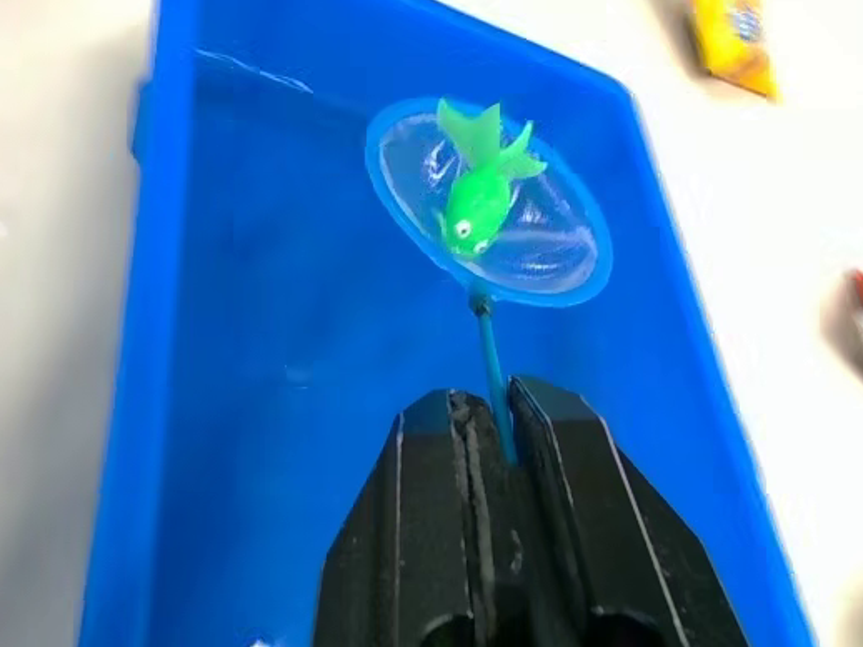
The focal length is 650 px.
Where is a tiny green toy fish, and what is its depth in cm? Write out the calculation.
Position in the image: (482, 197)
Opposite edges: (491, 107), (491, 244)
Apparent span = 244 − 107 = 137 px
Physical span ≈ 3.9 cm
Distance = focal length × physical span ÷ apparent span = 650 × 3.9 ÷ 137 = 18.5 cm
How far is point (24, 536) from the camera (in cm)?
16.2
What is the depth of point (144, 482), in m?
0.11
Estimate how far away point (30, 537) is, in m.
0.16
